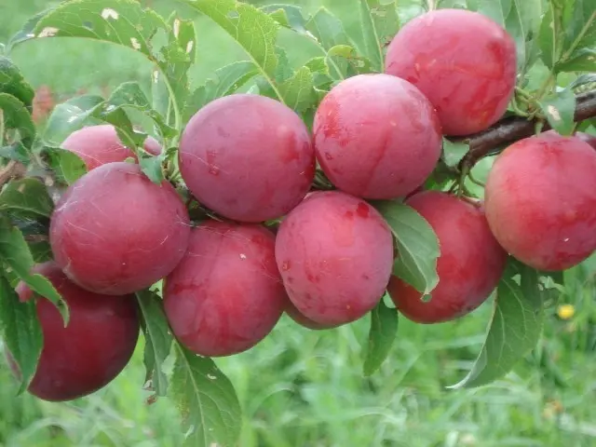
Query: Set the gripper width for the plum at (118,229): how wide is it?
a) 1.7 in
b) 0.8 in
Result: a)
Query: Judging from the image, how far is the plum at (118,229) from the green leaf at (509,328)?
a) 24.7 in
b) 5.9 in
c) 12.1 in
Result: b)
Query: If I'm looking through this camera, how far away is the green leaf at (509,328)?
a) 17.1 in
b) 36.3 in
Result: a)
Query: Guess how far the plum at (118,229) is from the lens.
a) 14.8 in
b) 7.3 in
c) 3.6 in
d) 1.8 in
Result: a)
